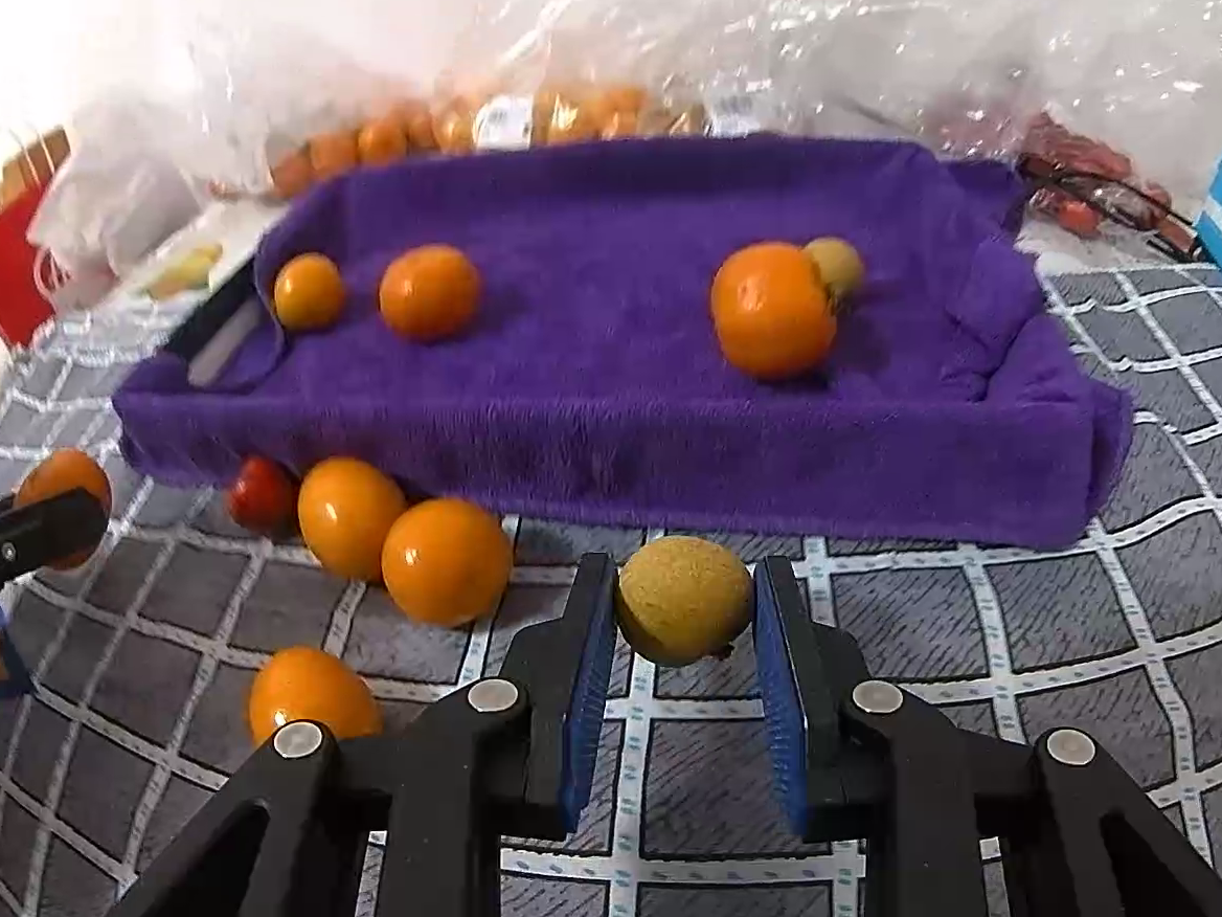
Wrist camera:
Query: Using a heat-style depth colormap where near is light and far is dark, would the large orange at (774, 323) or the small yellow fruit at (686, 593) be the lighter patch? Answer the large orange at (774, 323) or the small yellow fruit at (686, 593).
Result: The small yellow fruit
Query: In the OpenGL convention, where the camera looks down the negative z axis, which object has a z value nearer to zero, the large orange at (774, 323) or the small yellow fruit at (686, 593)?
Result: The small yellow fruit
